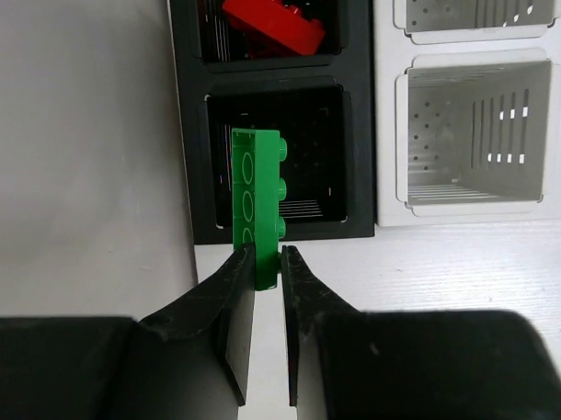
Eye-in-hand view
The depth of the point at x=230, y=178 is 0.225 m.
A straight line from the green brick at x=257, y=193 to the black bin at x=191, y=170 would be 0.085 m long.
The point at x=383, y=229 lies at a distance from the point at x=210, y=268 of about 0.172 m.
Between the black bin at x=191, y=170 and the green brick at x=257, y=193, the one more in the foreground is the green brick.
